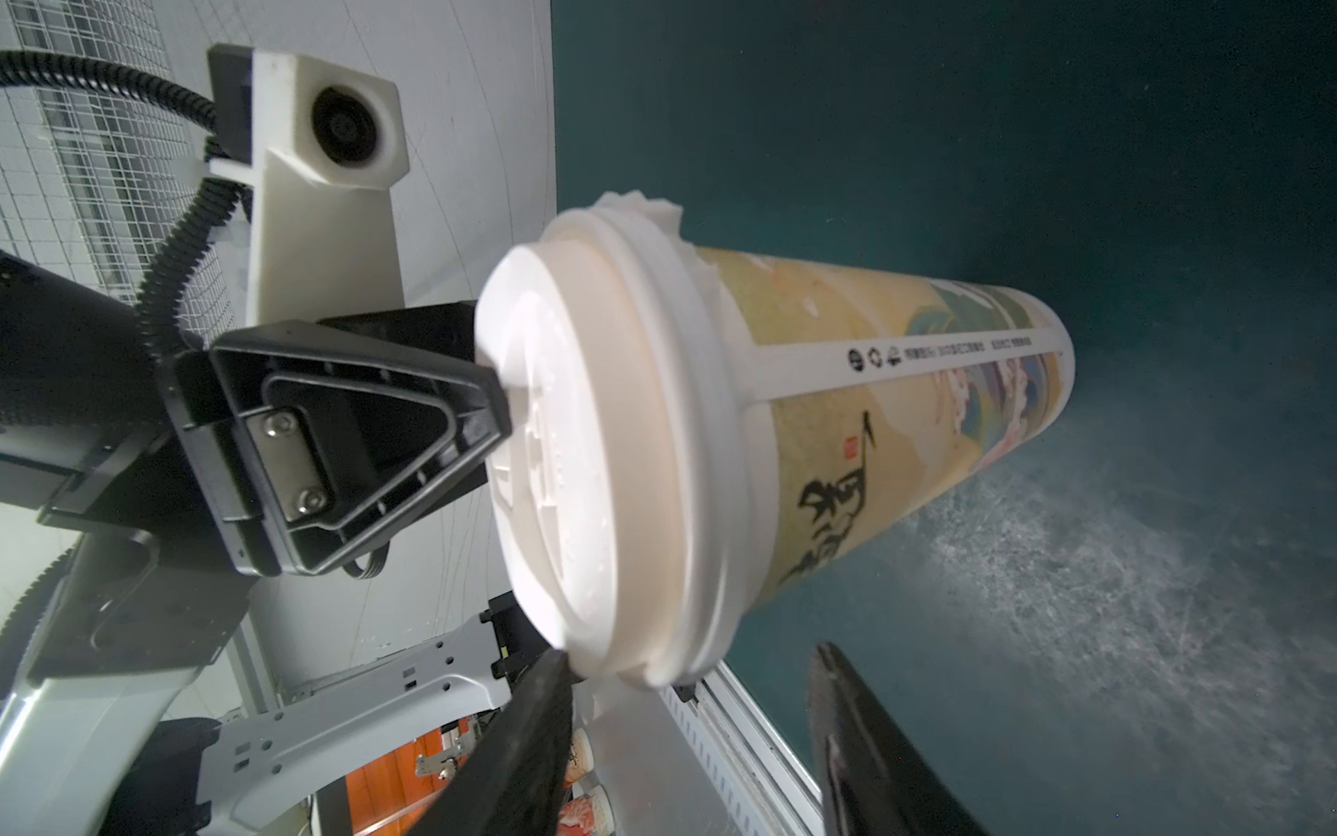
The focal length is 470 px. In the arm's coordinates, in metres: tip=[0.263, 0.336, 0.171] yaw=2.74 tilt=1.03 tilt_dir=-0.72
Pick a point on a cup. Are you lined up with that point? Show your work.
Cup: at (749, 405)
Where the gripper would land if lowered straight down: (1037, 510)
Error right in the image ≈ 0.014 m, after correcting for the viewing angle (in raw pixels, the point is left of the landing spot)
Error up in the image ≈ 0.055 m
Image right, in the arm's axes = (cos(yaw), sin(yaw)) = (cos(2.74), sin(2.74)) = (-0.920, 0.391)
Image up, in the arm's axes = (-sin(yaw), cos(yaw)) = (-0.391, -0.920)
Move = error right × image right + error up × image up = 0.014 × (-0.920, 0.391) + 0.055 × (-0.391, -0.920) = (-0.034, -0.045) m
Goal = tip + move = (0.263, 0.336) + (-0.034, -0.045) = (0.229, 0.291) m
Distance to move = √((-0.034)² + (-0.045)²) = 0.056 m
Lined up (within 0.02 m)? 0.056 ≥ 0.02, so no
